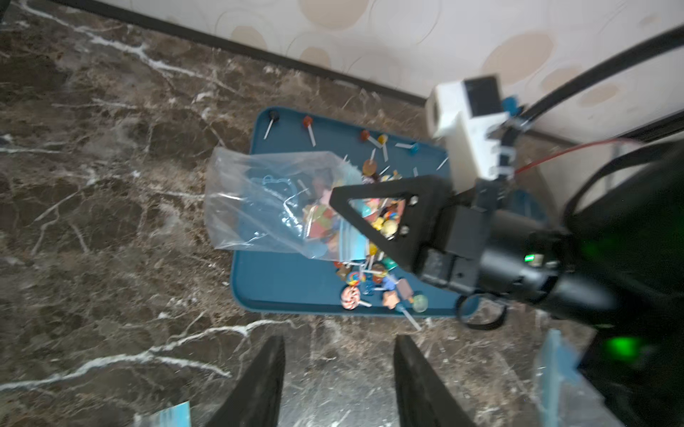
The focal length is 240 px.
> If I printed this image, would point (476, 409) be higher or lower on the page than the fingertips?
lower
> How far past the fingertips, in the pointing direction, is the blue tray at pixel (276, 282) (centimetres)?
around 17.5 cm
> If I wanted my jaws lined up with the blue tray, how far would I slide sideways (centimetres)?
left: 7.9 cm
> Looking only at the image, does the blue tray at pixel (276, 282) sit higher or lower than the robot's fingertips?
higher
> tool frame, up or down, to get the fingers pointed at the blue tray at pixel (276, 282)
down
